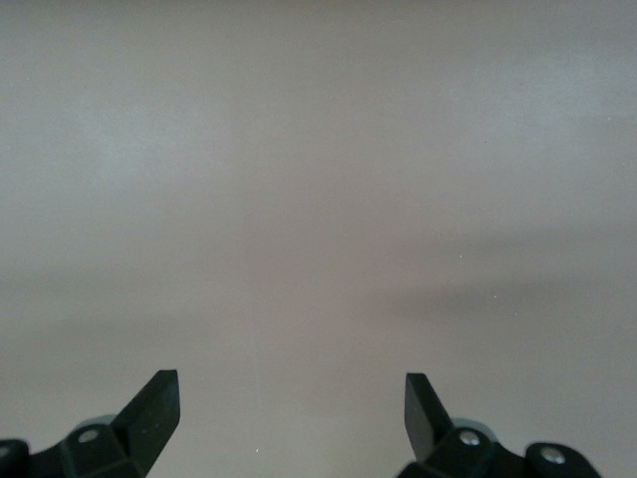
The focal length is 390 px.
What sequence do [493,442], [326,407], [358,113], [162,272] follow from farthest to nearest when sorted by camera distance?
[326,407] > [162,272] > [358,113] > [493,442]

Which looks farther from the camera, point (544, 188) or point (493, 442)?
point (544, 188)

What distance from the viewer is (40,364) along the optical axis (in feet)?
1.854

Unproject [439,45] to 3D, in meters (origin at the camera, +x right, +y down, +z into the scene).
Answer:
(0.153, -0.253, 0.495)

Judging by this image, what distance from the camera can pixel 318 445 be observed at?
1.936ft

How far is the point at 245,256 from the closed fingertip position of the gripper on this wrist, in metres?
0.391

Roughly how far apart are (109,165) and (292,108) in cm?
25.9

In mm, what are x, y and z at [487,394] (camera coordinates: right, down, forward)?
(251, 233, 577)

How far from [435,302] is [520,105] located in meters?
0.290

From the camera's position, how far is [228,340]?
22.10 inches

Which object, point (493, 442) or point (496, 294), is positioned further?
point (496, 294)

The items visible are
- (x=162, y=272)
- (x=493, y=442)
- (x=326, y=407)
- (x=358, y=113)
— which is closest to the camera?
(x=493, y=442)

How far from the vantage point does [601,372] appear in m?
0.570

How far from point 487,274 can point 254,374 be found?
36.9 cm

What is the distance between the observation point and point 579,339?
56.2cm

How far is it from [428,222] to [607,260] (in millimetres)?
264

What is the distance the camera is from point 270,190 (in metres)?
0.525

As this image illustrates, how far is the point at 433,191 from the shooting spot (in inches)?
20.74

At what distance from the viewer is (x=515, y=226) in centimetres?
53.5

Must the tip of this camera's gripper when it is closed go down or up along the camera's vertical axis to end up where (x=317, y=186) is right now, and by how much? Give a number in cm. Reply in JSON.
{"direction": "up", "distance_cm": 13.3}

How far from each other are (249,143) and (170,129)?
10.6cm

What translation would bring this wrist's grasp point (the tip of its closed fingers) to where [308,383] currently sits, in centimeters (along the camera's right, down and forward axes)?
(-0.9, 15.4, 41.0)

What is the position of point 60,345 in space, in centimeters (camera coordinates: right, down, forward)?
(-38.3, 15.4, 56.1)

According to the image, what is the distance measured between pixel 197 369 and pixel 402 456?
0.342m

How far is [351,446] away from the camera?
1.937ft

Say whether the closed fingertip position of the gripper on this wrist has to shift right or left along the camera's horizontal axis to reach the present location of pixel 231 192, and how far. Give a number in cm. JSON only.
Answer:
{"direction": "left", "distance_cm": 11.2}

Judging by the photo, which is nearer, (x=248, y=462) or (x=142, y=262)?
(x=142, y=262)
